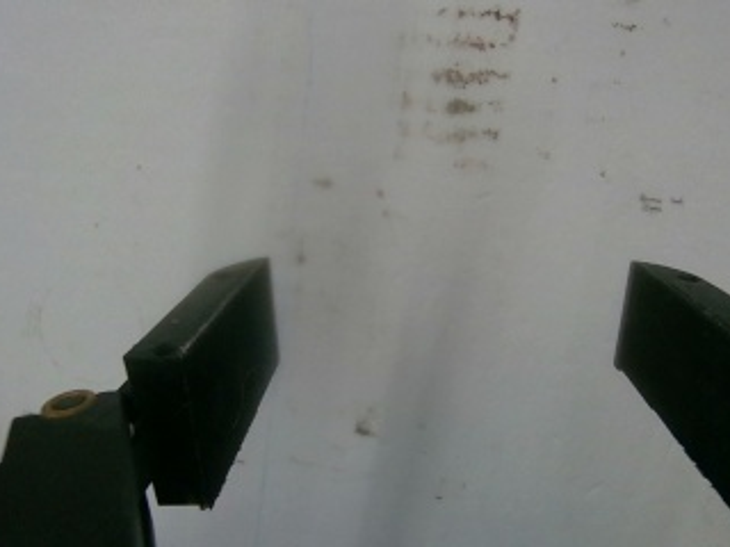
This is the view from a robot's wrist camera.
Pixel (213, 242) sits 20.9 centimeters from the camera.
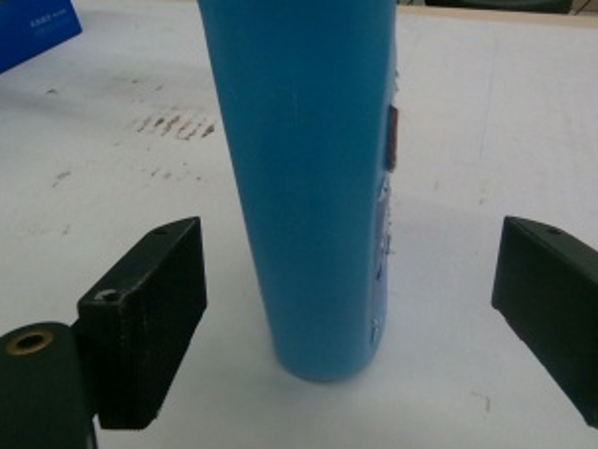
Pixel (465, 77) sits 34.6 centimeters from the camera.
